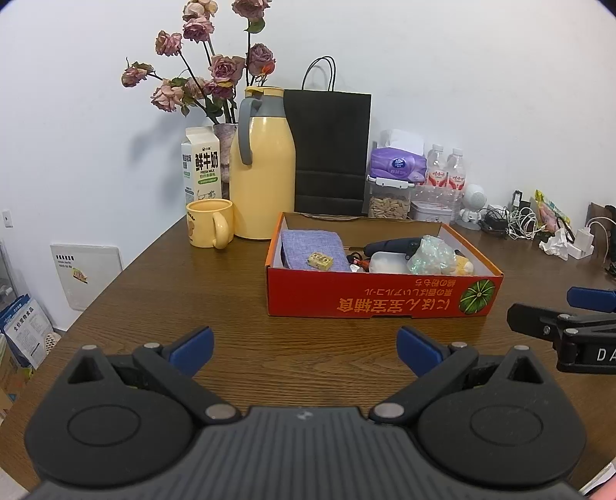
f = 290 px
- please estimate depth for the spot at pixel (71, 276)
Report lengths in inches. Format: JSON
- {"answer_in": 36.9}
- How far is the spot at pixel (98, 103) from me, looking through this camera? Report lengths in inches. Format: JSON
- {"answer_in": 26.3}
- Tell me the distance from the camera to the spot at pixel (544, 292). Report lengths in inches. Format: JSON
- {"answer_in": 17.1}
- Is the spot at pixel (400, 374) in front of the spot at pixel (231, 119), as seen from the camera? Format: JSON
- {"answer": true}
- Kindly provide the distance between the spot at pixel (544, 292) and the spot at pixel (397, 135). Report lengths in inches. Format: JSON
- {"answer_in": 20.5}
